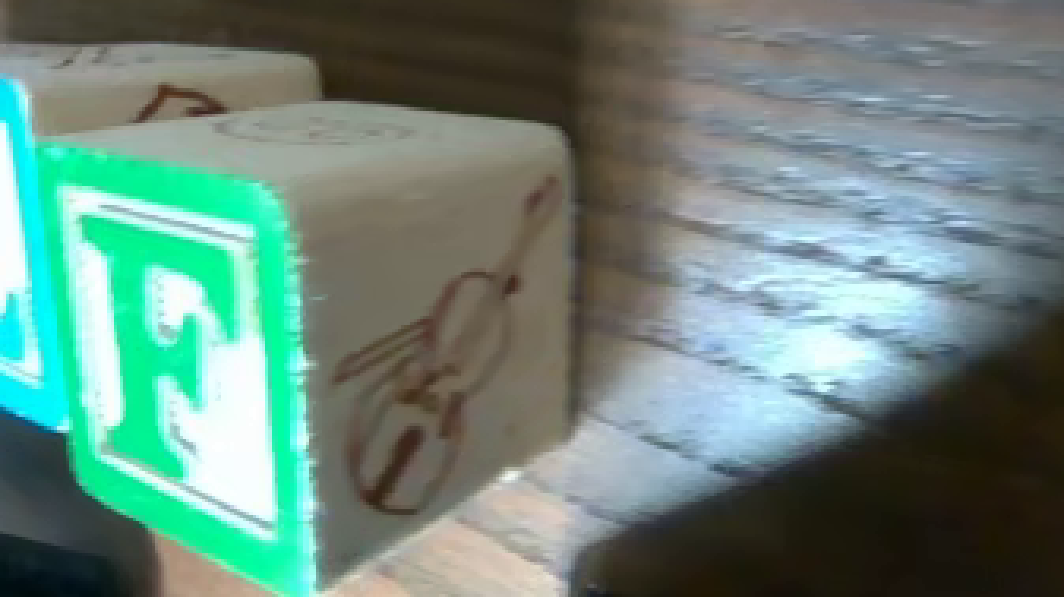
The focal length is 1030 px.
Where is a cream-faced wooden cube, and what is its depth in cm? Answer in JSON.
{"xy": [314, 266], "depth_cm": 6.3}
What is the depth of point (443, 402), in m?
0.076
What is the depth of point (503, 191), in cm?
7.6
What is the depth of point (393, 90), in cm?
9.5
